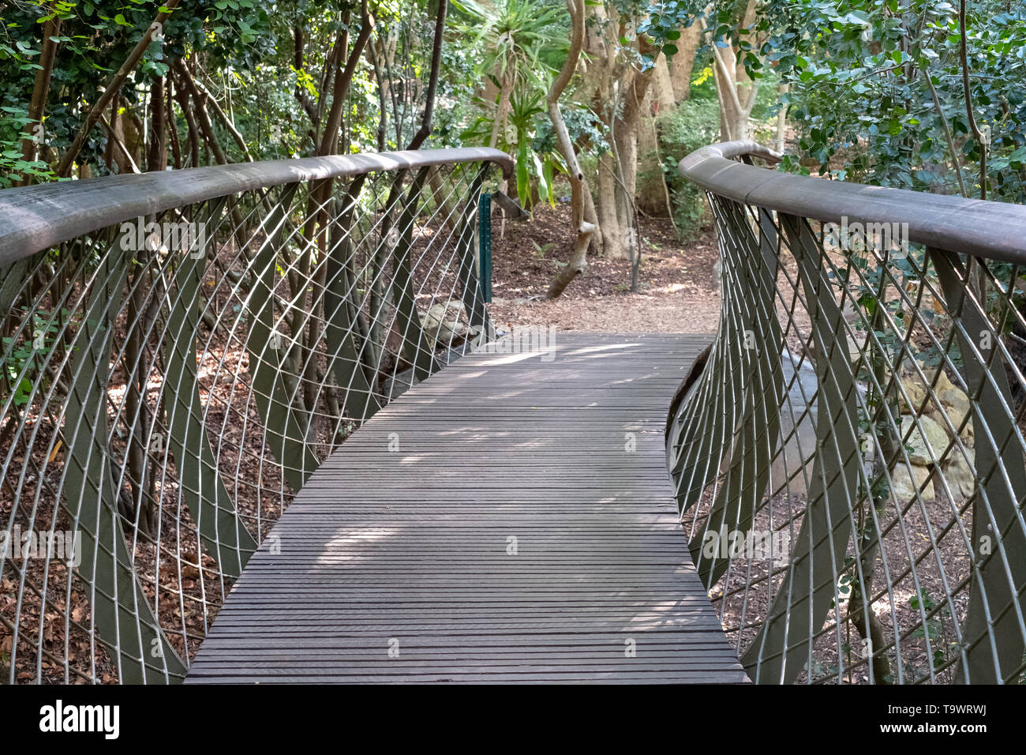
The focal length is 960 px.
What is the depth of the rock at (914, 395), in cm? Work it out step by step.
Edges: (906, 378), (906, 413)
Physical size ~ 26.9 cm
Size in the image = 413 - 378 = 35 px
Depth = focal length * physical size / size in the image = 960 * 26.9 / 35 = 737.8 cm
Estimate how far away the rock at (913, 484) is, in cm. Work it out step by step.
Edges: (891, 482), (933, 482)
Physical size ~ 30.9 cm
Size in the image = 933 - 891 = 42 px
Depth = focal length * physical size / size in the image = 960 * 30.9 / 42 = 706.3 cm
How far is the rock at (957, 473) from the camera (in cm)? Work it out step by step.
Edges: (959, 448), (958, 501)
Physical size ~ 39.8 cm
Size in the image = sqrt((959 - 958)**2 + (501 - 448)**2) = 53 px
Depth = focal length * physical size / size in the image = 960 * 39.8 / 53 = 720.9 cm
